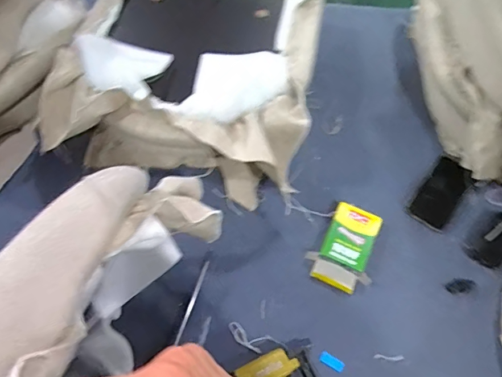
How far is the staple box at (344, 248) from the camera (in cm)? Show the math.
Edges: (364, 209), (329, 285)
Physical span ≈ 14.5 cm
Apparent span = sqrt((364 - 329)^2 + (285 - 209)^2) = 84 px
Focal length ≈ 420 px
Distance from the camera = focal length * physical span / apparent span = 420 * 14.5 / 84 = 72.5 cm
